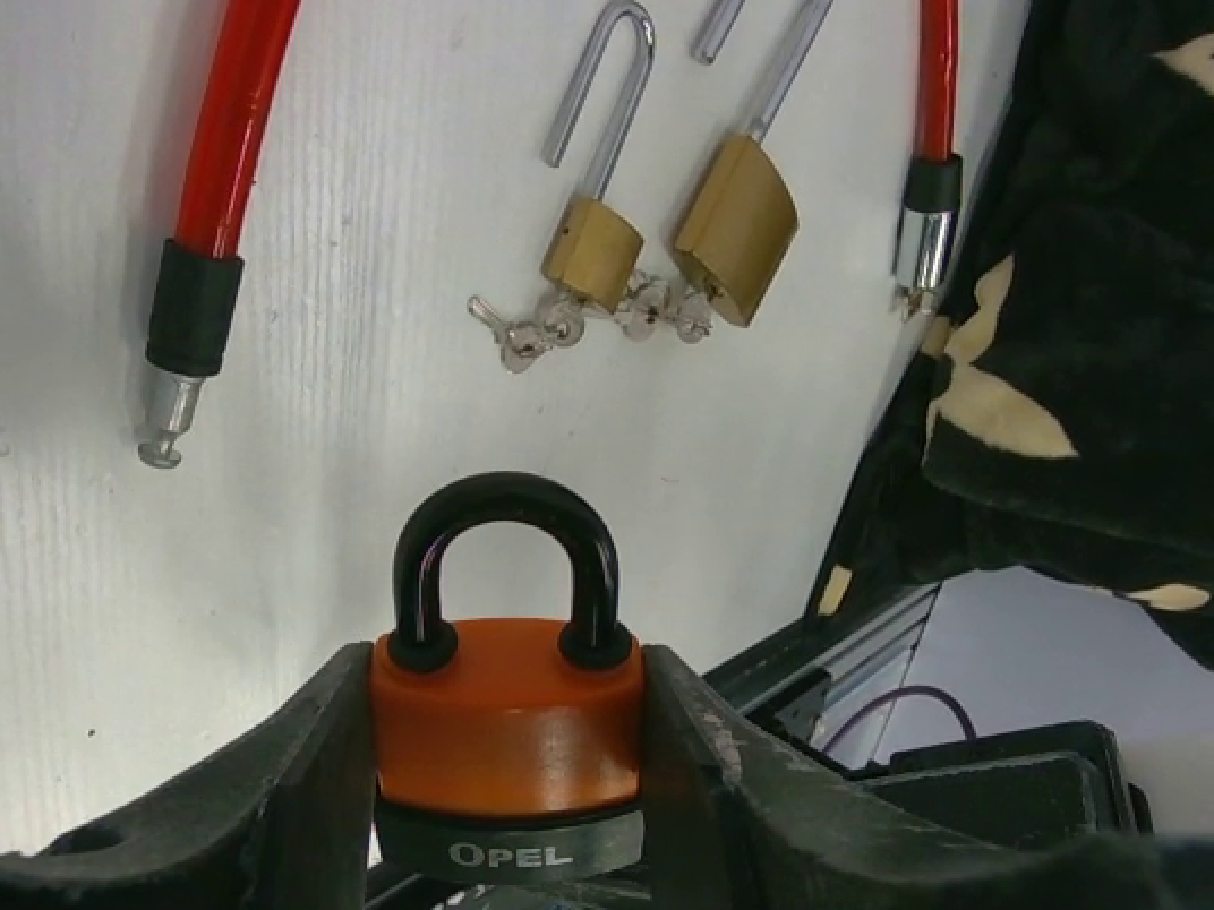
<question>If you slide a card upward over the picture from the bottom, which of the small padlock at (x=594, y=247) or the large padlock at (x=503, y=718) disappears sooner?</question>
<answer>The large padlock</answer>
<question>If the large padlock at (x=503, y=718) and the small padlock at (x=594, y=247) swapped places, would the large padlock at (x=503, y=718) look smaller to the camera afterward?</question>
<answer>Yes</answer>
